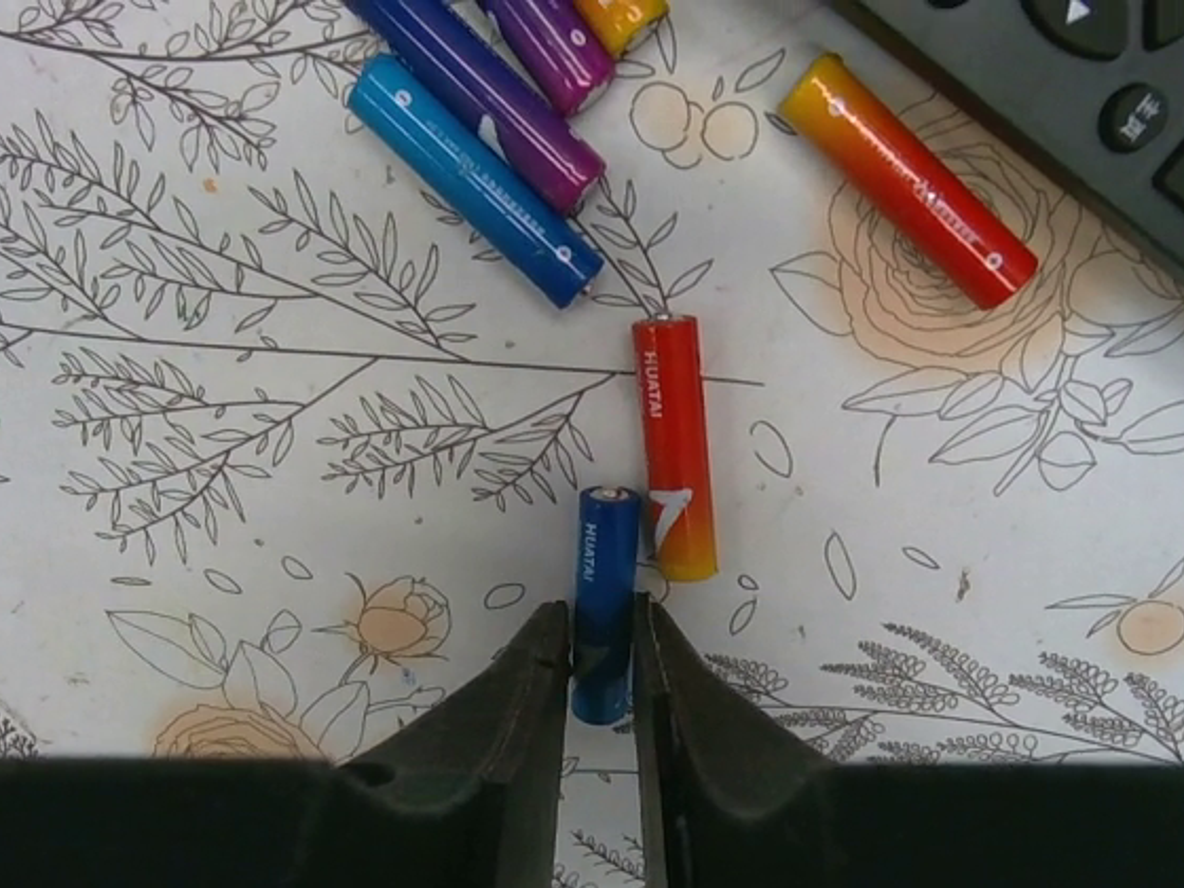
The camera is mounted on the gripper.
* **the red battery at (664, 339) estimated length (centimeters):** 4.3
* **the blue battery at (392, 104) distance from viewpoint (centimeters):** 11.6
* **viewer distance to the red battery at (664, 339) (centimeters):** 12.5
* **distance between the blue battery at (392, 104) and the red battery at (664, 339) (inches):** 2.0
